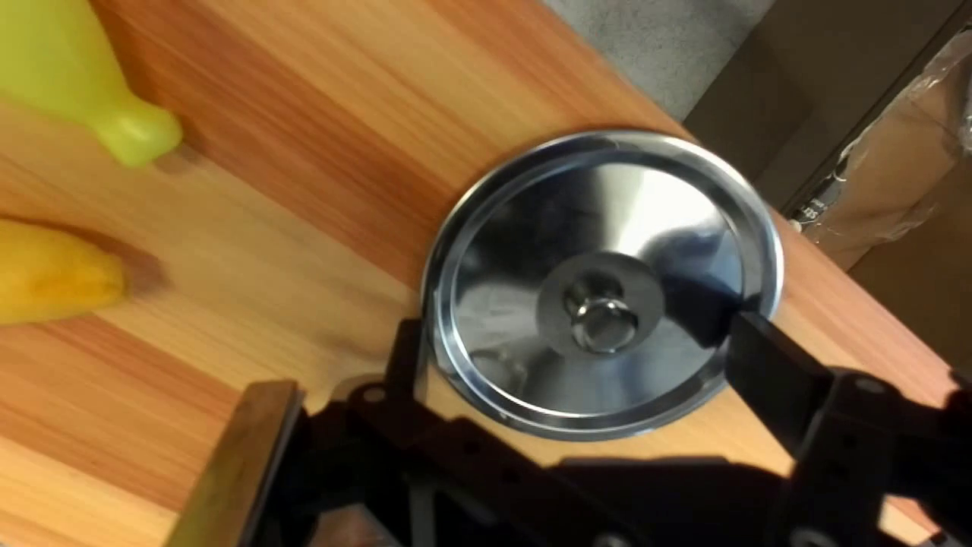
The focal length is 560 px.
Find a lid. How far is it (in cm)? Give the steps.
Pixel: (599, 236)
Edges: (423, 277), (781, 293)
Span in pixels = √((781 - 423)² + (293 - 277)²) = 358 px
Real span ≈ 10.2 cm
Depth = focal length × real span / span in pixels = 560 × 10.2 / 358 = 16.0 cm
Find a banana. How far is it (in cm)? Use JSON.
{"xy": [56, 67], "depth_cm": 11.3}
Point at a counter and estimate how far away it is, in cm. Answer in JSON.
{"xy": [303, 174], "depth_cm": 14.5}
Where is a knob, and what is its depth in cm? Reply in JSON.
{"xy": [604, 325], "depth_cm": 15.5}
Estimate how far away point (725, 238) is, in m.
0.153
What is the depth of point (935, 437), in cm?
10.5
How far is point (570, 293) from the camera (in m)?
0.156
